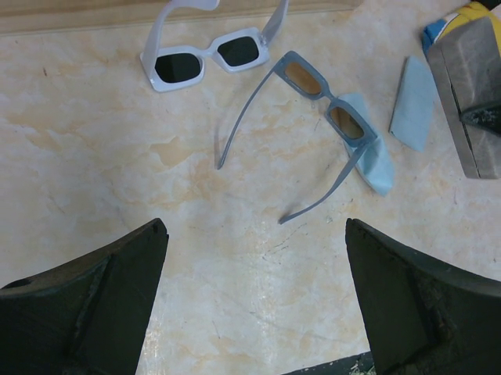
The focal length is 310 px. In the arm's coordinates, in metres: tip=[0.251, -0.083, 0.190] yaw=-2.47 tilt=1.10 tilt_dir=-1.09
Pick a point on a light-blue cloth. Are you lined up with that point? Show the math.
Light-blue cloth: pixel (412, 112)
Where the gripper would land, going straight down: (197, 238)
Offset right in the picture: about 0.310 m
Offset up in the picture: about 0.187 m
Picture right, in the arm's axes = (cos(yaw), sin(yaw)) = (cos(-2.47), sin(-2.47)) = (-0.783, -0.622)
Picture up, in the arm's axes = (-sin(yaw), cos(yaw)) = (0.622, -0.783)
Move = offset right * picture right + offset up * picture up = 0.310 * (-0.783, -0.622) + 0.187 * (0.622, -0.783) = (-0.126, -0.339) m
Target = tip + move = (0.251, -0.083) + (-0.126, -0.339) = (0.125, -0.422) m
Length of the move = sqrt((-0.126)^2 + (-0.339)^2) = 0.362 m
Lined up (within 0.02 m)? 0.362 >= 0.02, so no
